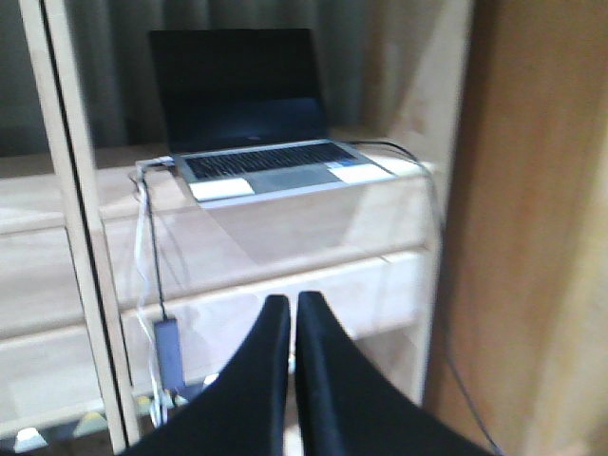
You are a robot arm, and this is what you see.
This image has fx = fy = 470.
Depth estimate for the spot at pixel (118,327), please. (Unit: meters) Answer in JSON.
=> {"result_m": 0.688}
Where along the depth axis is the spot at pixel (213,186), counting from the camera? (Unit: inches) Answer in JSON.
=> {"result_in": 26.6}
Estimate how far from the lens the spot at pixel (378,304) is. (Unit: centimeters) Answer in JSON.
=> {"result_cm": 89.9}
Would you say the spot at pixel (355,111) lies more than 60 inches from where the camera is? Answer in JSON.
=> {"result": false}
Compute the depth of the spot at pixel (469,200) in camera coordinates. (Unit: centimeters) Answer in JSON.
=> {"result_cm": 96.6}
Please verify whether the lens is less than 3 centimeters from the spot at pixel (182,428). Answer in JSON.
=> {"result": false}
